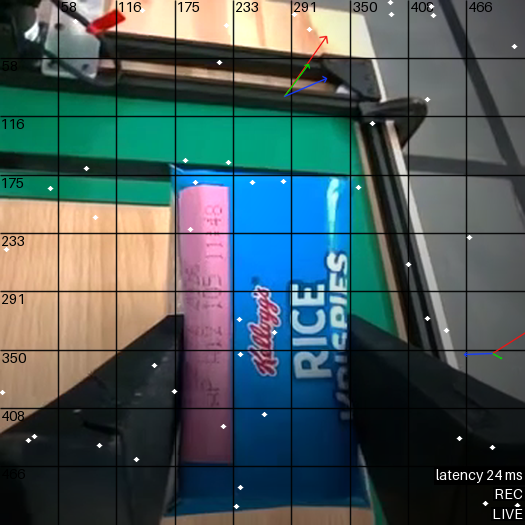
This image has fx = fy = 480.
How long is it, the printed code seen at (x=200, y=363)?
5.4 cm

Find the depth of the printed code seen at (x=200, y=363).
9.1 cm

